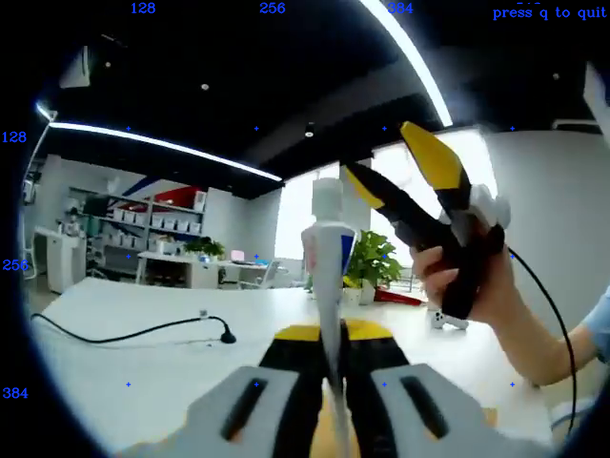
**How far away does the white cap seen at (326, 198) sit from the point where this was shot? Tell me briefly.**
8.7 centimetres, roughly.

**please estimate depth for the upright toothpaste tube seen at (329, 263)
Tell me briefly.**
Roughly 8.3 centimetres from the viewpoint.

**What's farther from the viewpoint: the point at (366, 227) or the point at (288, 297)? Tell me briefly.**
That would be the point at (366, 227).

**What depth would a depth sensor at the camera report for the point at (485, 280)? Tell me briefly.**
Maybe 13.7 centimetres.

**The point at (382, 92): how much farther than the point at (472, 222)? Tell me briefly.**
The point at (382, 92) is 175.5 centimetres farther back.

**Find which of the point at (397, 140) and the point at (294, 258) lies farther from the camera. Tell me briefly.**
The point at (294, 258) is further.

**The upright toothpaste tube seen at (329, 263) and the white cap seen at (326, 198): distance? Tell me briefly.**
Close to 2.8 centimetres.

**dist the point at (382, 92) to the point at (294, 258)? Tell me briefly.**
Roughly 315.4 centimetres.

